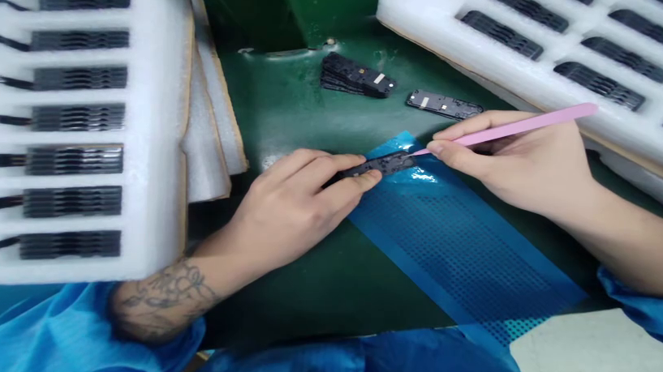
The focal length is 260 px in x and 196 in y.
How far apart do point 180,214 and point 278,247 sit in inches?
2.94

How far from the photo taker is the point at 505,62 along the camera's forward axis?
15.5 cm

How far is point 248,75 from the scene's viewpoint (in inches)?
9.15

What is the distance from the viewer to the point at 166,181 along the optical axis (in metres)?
0.17

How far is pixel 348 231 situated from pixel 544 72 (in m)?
0.23

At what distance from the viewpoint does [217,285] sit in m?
0.21

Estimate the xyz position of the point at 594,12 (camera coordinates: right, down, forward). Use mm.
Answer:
(189, -164, 141)

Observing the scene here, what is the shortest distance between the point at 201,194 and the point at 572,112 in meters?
0.26

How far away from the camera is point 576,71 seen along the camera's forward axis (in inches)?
6.16

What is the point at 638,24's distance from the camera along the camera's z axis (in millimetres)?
145

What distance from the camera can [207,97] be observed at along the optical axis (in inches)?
8.12

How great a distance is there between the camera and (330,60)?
20.3 centimetres

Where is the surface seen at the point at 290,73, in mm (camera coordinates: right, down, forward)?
(-39, -142, 227)

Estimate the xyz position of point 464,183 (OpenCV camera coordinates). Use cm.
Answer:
(12.4, -0.3, 23.0)

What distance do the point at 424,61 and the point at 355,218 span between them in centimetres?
20.8

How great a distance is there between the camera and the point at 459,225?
240 mm
